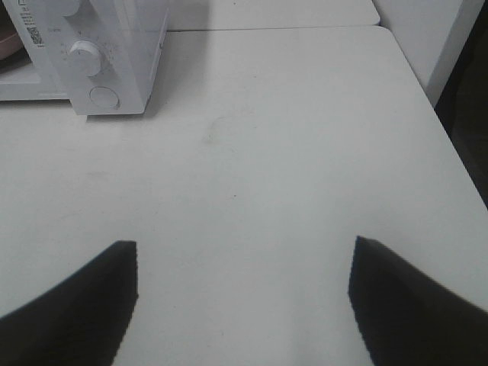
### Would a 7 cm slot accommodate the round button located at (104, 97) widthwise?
yes

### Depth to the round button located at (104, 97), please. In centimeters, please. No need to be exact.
50 cm from the camera.

